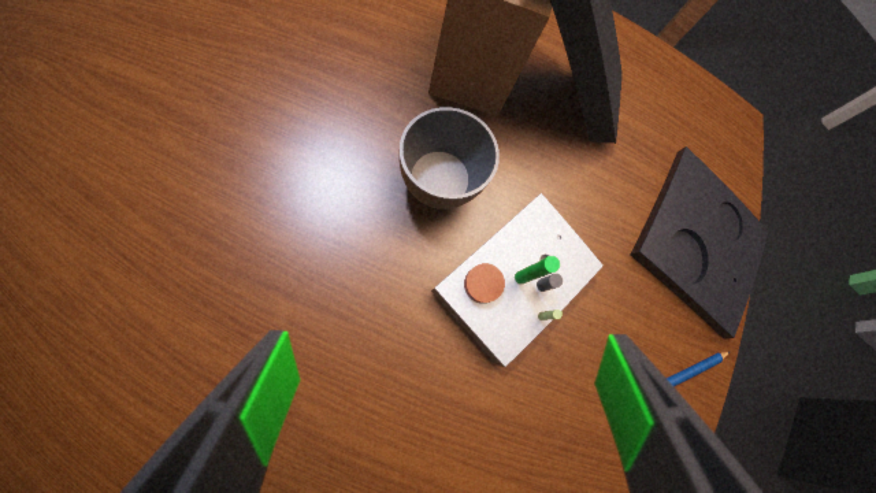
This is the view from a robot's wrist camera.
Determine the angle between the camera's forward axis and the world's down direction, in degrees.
14°.
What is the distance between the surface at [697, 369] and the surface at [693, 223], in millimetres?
141 millimeters.
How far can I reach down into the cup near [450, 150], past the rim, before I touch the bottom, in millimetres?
53 millimeters.
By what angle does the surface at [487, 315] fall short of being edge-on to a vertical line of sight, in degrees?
90°.
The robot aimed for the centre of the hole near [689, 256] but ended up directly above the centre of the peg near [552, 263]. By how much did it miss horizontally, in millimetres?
180 millimeters.
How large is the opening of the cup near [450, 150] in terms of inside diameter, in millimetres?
67 millimeters.
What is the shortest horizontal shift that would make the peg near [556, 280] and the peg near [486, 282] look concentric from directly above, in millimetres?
48 millimeters.
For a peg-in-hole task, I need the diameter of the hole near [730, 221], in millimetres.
43 millimeters.
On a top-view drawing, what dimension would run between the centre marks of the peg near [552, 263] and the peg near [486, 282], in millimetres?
31 millimeters.
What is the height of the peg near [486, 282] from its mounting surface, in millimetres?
10 millimeters.
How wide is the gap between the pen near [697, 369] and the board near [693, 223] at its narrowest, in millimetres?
14 millimeters.
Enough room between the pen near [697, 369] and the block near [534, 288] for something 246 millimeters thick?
No.
